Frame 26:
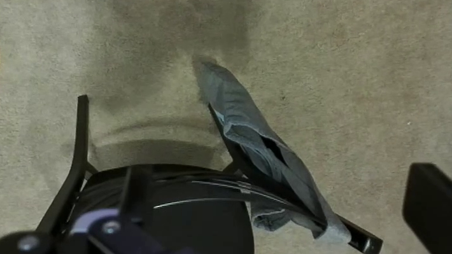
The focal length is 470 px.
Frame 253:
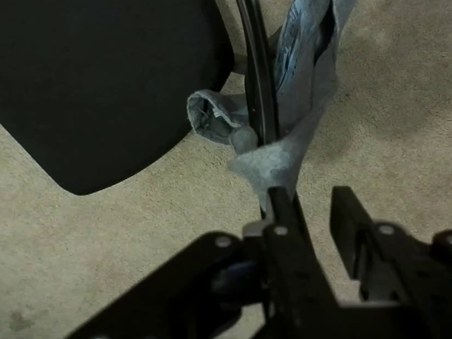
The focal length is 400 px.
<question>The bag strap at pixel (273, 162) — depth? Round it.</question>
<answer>approximately 0.2 meters</answer>
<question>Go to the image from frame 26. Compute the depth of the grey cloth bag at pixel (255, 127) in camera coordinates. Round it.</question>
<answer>approximately 0.8 meters</answer>
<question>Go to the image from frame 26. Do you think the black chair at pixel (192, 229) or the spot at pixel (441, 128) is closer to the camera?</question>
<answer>the black chair at pixel (192, 229)</answer>
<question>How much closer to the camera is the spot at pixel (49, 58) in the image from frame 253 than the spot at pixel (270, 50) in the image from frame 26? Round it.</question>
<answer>0.8 meters</answer>
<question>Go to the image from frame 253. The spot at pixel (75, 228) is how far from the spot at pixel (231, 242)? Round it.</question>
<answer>approximately 1.5 meters</answer>
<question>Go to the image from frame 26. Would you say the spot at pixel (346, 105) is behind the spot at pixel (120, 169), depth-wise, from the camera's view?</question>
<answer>yes</answer>
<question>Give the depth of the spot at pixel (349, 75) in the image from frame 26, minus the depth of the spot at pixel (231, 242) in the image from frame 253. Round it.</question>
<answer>1.5 meters</answer>
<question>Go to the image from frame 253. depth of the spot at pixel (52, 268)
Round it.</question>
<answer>approximately 1.6 meters</answer>
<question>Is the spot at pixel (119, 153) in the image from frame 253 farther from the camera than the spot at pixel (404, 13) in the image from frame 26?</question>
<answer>no</answer>
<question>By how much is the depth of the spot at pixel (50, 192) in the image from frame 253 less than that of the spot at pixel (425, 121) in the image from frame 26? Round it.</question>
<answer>0.3 meters</answer>
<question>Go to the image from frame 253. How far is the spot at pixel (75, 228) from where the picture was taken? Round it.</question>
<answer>approximately 1.5 meters</answer>
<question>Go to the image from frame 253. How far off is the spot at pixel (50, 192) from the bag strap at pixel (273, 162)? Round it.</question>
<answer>approximately 1.4 meters</answer>
